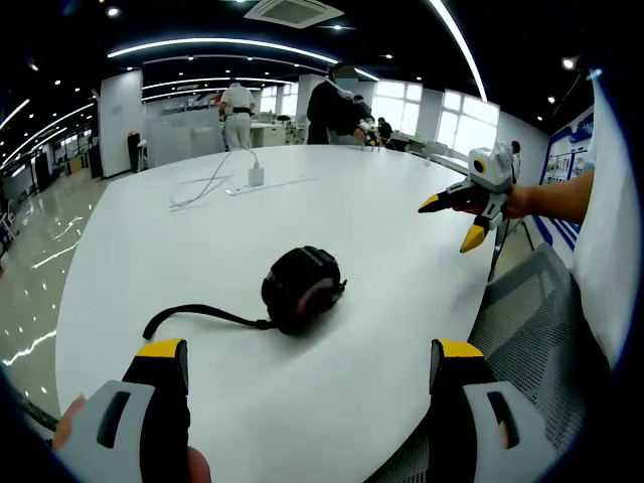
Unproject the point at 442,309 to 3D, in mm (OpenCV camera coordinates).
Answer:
(187, 96, 268)

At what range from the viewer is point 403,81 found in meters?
4.21

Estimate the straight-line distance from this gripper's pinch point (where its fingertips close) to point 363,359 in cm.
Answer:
11.9

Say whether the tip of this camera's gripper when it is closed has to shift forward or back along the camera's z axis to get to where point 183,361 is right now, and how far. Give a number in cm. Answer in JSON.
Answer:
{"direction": "back", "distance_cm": 3.8}

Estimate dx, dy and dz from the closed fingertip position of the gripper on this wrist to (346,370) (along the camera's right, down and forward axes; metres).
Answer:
(0.027, 0.071, 0.076)

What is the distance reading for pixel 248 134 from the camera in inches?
87.64

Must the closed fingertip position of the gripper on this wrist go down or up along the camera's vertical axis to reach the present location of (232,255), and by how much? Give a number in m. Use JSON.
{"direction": "up", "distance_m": 0.043}

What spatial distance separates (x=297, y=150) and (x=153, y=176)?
749 millimetres

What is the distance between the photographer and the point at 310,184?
624mm

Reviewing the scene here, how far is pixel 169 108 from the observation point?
4000mm

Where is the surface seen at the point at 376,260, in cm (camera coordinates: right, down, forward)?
(10.2, 2.5, 35.3)

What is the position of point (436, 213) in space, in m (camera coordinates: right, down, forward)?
(0.362, -0.096, 0.571)

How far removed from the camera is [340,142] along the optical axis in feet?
4.86

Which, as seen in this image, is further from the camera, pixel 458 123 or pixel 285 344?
pixel 458 123

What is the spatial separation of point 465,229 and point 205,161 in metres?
1.04

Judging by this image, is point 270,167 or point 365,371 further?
point 270,167

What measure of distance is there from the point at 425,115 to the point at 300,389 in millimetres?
6027

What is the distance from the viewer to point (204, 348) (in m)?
0.19

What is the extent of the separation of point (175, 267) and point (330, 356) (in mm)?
262

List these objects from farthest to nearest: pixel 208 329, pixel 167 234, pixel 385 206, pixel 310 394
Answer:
pixel 385 206
pixel 167 234
pixel 208 329
pixel 310 394

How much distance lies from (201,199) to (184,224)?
129 mm

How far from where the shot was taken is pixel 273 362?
0.626 ft

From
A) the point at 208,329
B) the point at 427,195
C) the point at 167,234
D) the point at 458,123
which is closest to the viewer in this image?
the point at 208,329

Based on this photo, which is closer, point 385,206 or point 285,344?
point 285,344

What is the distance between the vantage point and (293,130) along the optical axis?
466.1cm

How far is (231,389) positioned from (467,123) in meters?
5.91

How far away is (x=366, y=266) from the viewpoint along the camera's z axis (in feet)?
1.10
